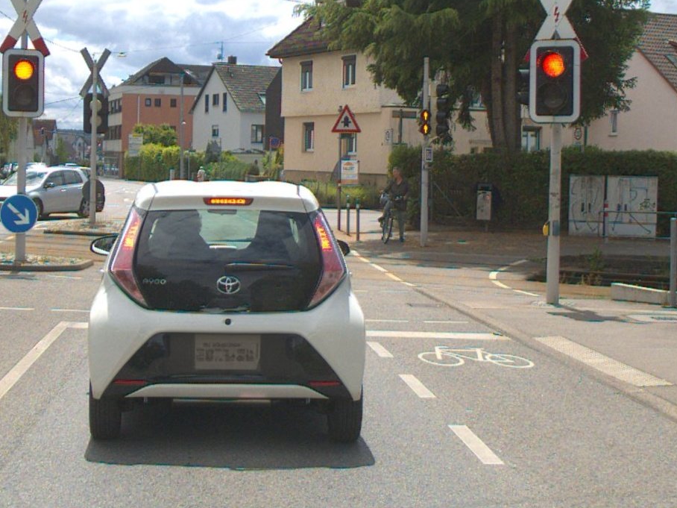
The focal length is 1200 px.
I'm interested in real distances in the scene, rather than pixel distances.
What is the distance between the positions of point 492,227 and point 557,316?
53.3 feet

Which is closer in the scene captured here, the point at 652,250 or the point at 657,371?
the point at 657,371

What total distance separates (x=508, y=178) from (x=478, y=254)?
491cm

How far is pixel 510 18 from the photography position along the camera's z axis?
27.2m

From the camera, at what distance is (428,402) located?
841 centimetres

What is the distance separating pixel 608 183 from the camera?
1144 inches

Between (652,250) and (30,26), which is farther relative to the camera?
(652,250)

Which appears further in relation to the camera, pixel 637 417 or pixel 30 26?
pixel 30 26

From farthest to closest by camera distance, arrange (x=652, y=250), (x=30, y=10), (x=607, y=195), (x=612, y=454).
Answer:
1. (x=607, y=195)
2. (x=652, y=250)
3. (x=30, y=10)
4. (x=612, y=454)

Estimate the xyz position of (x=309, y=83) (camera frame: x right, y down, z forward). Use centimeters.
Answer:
(-143, -781, 5781)

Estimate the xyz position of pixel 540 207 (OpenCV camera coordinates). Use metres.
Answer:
(4.94, -1.11, 29.94)

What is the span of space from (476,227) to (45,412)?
2337cm

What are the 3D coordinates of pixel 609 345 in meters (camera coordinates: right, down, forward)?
(2.53, 0.80, 11.61)

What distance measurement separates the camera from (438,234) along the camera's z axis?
1170 inches

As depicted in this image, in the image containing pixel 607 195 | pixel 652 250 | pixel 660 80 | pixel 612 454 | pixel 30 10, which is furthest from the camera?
pixel 660 80

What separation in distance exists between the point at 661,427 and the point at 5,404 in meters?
4.26

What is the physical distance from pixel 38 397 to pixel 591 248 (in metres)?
19.9

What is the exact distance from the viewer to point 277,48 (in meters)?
59.6

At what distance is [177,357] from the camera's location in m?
6.66

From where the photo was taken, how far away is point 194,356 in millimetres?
6634

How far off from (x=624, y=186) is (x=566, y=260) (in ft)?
13.4

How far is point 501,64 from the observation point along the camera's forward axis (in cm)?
3022

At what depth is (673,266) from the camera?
25160 millimetres
